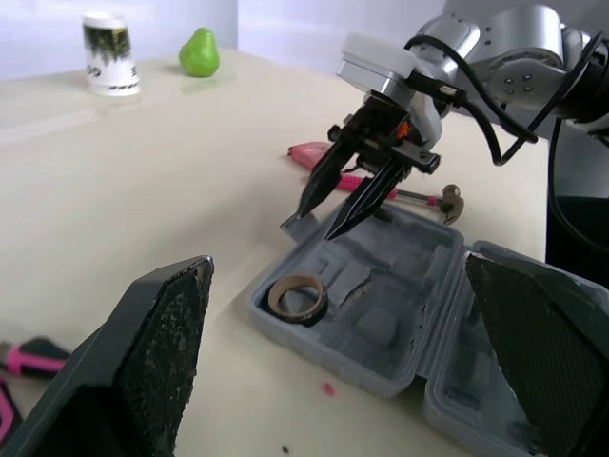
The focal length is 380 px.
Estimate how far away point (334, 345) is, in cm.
23.7
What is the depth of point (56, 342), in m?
0.225
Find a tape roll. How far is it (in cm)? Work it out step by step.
Position in the image: (295, 281)
Edge pixels: (268, 299), (326, 299)
Span in the image = 326 - 268 = 58 px
Physical span ≈ 4.0 cm
Depth = focal length · physical span / span in the image = 380 · 4.0 / 58 = 26.2 cm
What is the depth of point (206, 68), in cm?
69.5
